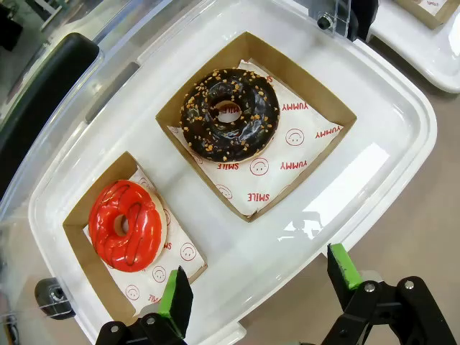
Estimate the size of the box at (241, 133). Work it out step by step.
Physical size ≈ 13.8 cm
Edges: (200, 175), (305, 70)
Apparent size = √((305 − 200)² + (175 − 70)²) = 148 px
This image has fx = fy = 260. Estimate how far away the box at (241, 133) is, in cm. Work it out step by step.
Distance = focal length × physical size / apparent size = 260 × 13.8 / 148 = 24.2 cm
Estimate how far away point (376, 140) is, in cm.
21.9
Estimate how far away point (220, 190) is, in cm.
23.3
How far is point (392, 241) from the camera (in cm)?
21.3
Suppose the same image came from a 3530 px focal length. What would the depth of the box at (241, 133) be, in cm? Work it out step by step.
Distance = focal length × physical size / apparent size = 3530 × 13.8 / 148 = 329.1 cm
